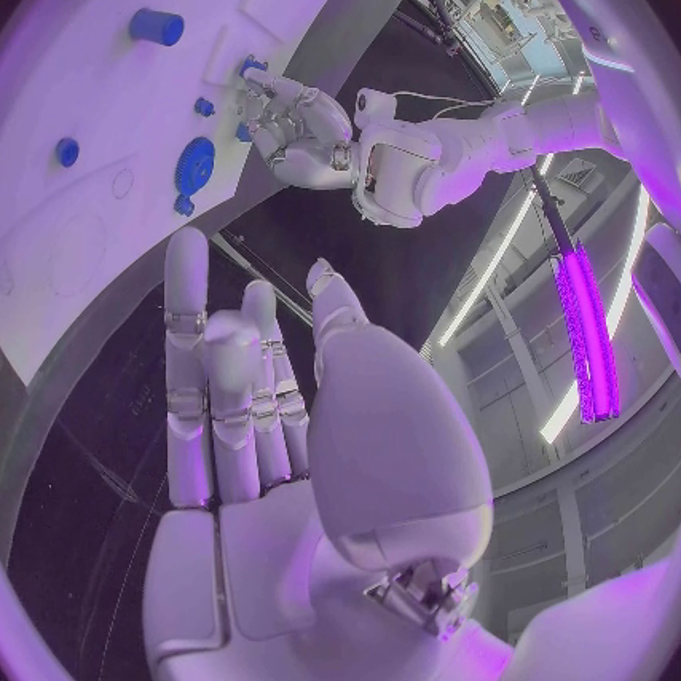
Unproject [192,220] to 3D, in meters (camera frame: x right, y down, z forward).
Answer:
(-0.214, -0.143, 0.251)

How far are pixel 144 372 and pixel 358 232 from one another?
1.046 metres

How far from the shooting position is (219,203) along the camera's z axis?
301 mm

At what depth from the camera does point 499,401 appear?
7.391ft

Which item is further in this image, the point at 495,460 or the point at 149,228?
the point at 495,460

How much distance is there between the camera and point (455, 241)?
3.736 ft

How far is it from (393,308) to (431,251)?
1.165 ft

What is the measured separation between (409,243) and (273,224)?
2.343 feet

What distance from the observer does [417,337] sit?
139.6 centimetres

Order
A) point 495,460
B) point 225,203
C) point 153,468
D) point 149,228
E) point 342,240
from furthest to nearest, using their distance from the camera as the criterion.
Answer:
point 495,460
point 342,240
point 153,468
point 225,203
point 149,228

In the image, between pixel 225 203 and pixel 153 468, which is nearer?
pixel 225 203

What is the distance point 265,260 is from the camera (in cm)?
97.1

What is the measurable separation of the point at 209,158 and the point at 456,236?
130.4 cm

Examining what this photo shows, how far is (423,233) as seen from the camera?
1.098 m

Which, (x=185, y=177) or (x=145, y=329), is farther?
(x=145, y=329)

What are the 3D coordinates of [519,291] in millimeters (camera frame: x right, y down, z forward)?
(2494, -571, 2398)

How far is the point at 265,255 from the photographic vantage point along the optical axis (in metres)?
0.969

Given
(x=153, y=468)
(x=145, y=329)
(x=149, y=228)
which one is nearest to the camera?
(x=149, y=228)

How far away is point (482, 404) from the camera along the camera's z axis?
96.28 inches

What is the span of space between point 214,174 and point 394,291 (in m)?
1.097

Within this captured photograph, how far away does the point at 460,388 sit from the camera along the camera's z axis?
8.129ft

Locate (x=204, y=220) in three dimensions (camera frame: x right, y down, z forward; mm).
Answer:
(-219, -160, 290)

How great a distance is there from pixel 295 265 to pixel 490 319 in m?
2.799
